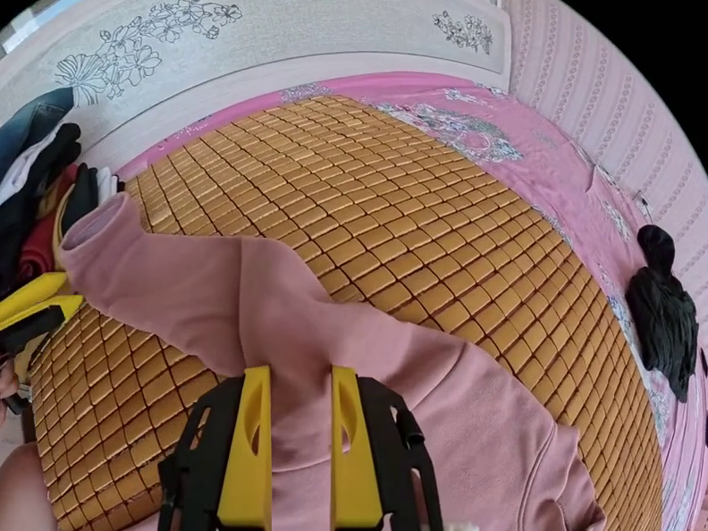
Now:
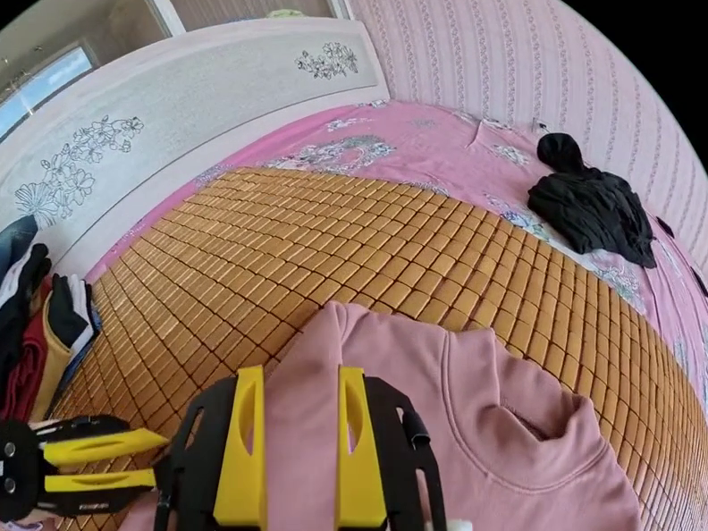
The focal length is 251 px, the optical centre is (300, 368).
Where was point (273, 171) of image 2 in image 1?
[385, 116]
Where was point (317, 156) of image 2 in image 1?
[438, 123]
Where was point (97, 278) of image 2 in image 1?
[134, 175]
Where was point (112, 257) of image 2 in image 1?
[157, 154]
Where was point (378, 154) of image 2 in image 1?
[506, 154]
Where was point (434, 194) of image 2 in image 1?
[559, 238]
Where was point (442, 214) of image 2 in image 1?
[565, 269]
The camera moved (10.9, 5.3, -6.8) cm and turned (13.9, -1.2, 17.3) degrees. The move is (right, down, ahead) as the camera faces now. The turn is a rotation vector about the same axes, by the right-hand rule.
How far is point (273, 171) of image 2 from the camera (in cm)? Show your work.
Same point in image 1: (385, 116)
Lens distortion: too large to triangulate
Estimated depth ≈ 53.8 cm
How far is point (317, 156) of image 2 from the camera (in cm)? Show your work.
Same point in image 1: (438, 123)
Lens distortion: too large to triangulate
Estimated depth ≈ 54.3 cm
